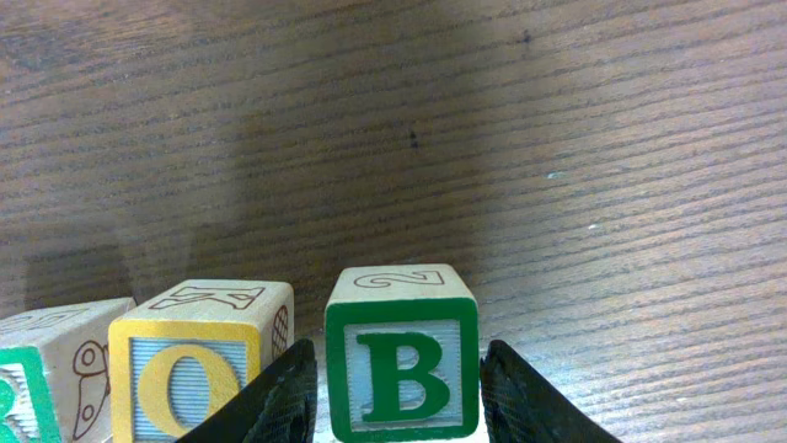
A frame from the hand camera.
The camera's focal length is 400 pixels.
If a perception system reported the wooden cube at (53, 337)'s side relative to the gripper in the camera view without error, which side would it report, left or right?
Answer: left
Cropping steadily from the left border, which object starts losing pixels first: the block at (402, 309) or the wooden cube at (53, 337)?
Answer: the wooden cube
